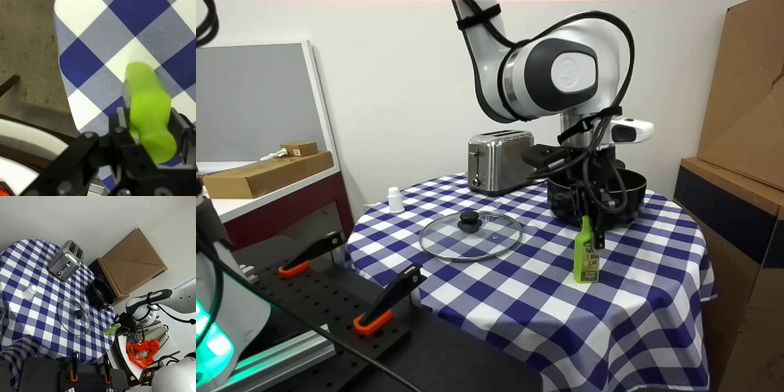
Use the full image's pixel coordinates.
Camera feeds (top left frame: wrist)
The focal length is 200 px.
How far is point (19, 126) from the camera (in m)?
0.715
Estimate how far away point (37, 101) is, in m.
1.085
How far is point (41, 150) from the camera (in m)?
0.727
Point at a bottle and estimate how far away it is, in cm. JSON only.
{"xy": [150, 106], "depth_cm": 14.4}
